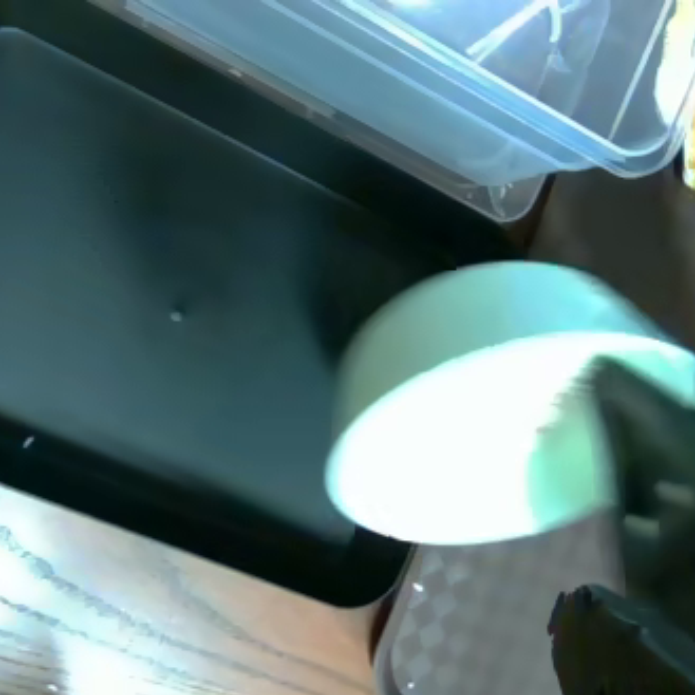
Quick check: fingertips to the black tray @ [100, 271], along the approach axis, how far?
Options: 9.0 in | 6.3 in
9.0 in
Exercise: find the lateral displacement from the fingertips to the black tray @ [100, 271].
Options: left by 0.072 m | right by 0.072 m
left by 0.072 m
